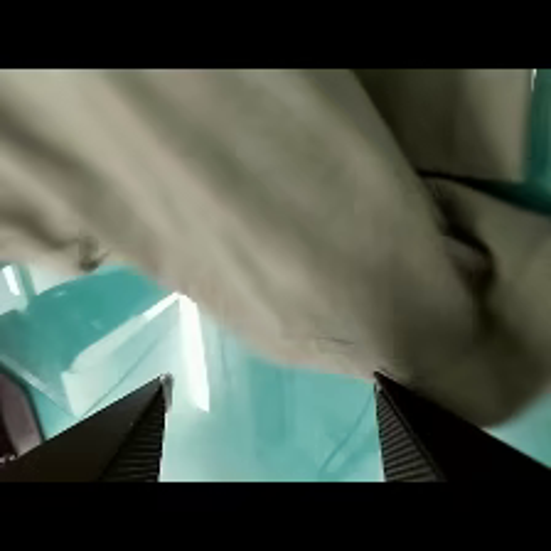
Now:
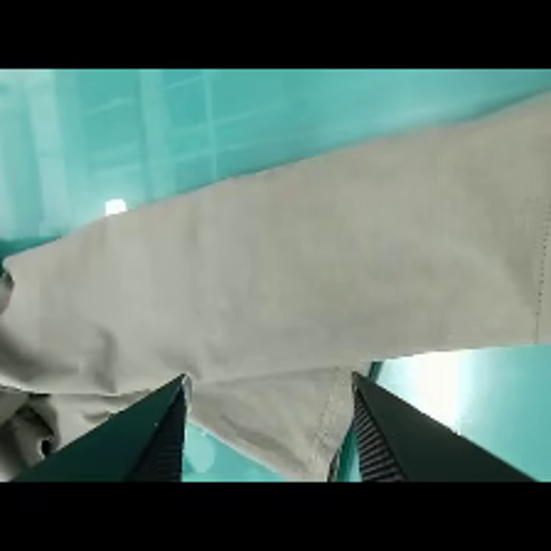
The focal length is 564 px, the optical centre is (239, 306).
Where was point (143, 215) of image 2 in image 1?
out of view
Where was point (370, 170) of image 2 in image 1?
out of view
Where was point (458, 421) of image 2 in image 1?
out of view
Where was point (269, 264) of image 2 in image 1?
out of view
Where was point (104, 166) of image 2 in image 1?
out of view
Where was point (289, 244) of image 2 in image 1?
out of view
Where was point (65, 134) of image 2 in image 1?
out of view
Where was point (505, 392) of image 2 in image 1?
out of view
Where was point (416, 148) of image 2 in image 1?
out of view
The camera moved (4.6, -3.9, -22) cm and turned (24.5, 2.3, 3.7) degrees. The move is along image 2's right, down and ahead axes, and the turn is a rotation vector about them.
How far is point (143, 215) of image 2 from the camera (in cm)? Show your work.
Same point in image 1: out of view, so can't triangulate
Estimated depth ≈ 39.8 cm
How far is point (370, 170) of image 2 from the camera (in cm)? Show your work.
Same point in image 1: out of view, so can't triangulate
Estimated depth ≈ 30.7 cm
